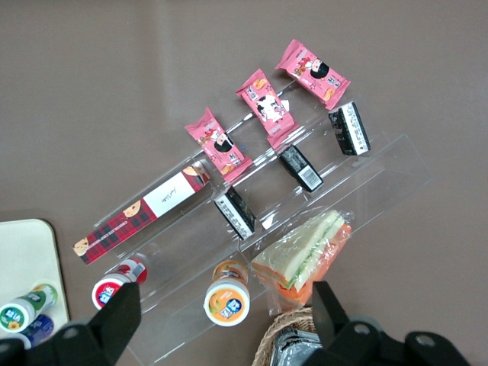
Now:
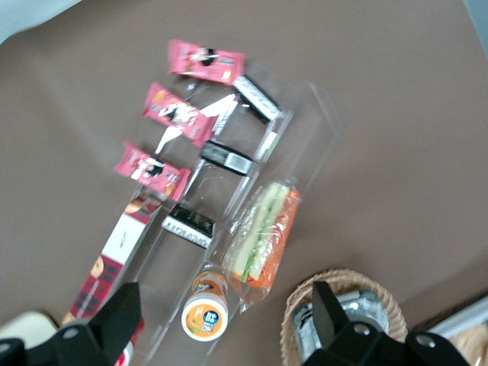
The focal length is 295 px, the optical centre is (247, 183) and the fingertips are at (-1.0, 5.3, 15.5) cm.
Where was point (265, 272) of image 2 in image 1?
[304, 288]
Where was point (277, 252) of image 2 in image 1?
[319, 275]
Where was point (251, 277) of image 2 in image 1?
[294, 287]
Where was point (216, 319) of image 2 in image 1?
[238, 309]
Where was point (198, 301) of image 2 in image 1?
[230, 286]
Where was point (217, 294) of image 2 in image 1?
[246, 287]
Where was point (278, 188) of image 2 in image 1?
[337, 217]
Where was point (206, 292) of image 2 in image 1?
[238, 280]
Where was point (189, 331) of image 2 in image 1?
[208, 309]
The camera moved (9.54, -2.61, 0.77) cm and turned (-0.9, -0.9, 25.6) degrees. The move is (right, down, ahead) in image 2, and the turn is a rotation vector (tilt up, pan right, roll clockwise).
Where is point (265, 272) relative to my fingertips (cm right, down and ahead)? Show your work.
In image 1: (304, 288)
Lens distortion: small
Without the rotation = (304, 288) rotated by (0.9, 0.9, -25.6) degrees = (347, 248)
Parallax in x = 347 - 265 = 82 px
Pixels from centre = 347 - 247 = 100 px
Depth = (focal length · move right - pixels from centre · move ahead) / parallax = (295 · 9.54 - 100 · 0.77) / 82 = (2814.3 - 77) / 82 = 2737.3 / 82 = 33.4 cm
Right of the camera = (x - centre x) · depth / focal length = (265 - 247) · 33.4 / 295 = 2.0 cm
Down from the camera = (y - centre y) · depth / focal length = (272 - 183) · 33.4 / 295 = 10.1 cm
Offset = (right, down, depth) - fingertips = (2.0, 10.1, 33.4) - (-1.0, 5.3, 15.5) = (3.0, 4.8, 17.9) cm
Would the fingertips close on that exact spot? no
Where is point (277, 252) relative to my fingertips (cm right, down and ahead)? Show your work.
In image 1: (319, 275)
Lens distortion: small
Without the rotation = (319, 275) rotated by (0.9, 0.9, -25.6) degrees = (355, 229)
Parallax in x = 355 - 277 = 78 px
Pixels from centre = 355 - 247 = 108 px
Depth = (focal length · move right - pixels from centre · move ahead) / parallax = (295 · 9.54 - 108 · 0.77) / 78 = (2814.3 - 83.16) / 78 = 2731.14 / 78 = 35.0 cm
Right of the camera = (x - centre x) · depth / focal length = (277 - 247) · 35.0 / 295 = 3.6 cm
Down from the camera = (y - centre y) · depth / focal length = (252 - 183) · 35.0 / 295 = 8.2 cm
Offset = (right, down, depth) - fingertips = (3.6, 8.2, 35.0) - (-1.0, 5.3, 15.5) = (4.6, 2.9, 19.5) cm
Would the fingertips close on that exact spot? no
